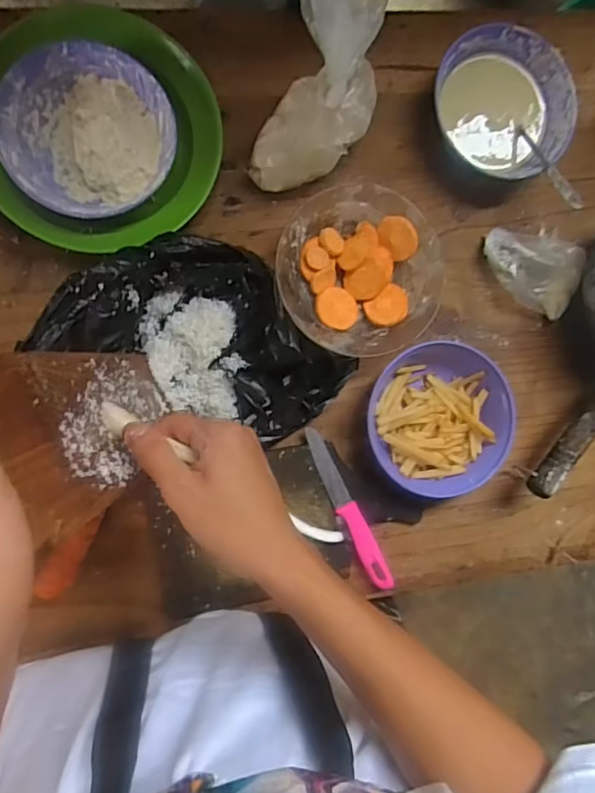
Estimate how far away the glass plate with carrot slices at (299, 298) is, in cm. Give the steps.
Edges: (361, 181), (361, 358)
Actual span parallel to the image plane ≈ 17.4 cm
Apparent span = 358 - 181 = 177 px
Focal length ≈ 560 px
Distance = focal length × actual span / apparent span = 560 × 17.4 / 177 = 55.1 cm
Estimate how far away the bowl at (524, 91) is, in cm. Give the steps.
Edges: (508, 23), (508, 181)
Actual span parallel to the image plane ≈ 16.6 cm
Apparent span = 181 - 23 = 158 px
Distance = focal length × actual span / apparent span = 560 × 16.6 / 158 = 58.8 cm
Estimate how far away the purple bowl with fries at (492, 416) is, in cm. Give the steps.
Edges: (441, 339), (441, 500)
Actual span parallel to the image plane ≈ 16.1 cm
Apparent span = 500 - 339 = 161 px
Distance = focal length × actual span / apparent span = 560 × 16.1 / 161 = 56.0 cm
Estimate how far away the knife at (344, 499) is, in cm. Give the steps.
Edges: (306, 428), (388, 590)
Actual span parallel to the image plane ≈ 17.8 cm
Apparent span = √((388 - 306)² + (590 - 428)²) = 182 px
Distance = focal length × actual span / apparent span = 560 × 17.8 / 182 = 54.8 cm
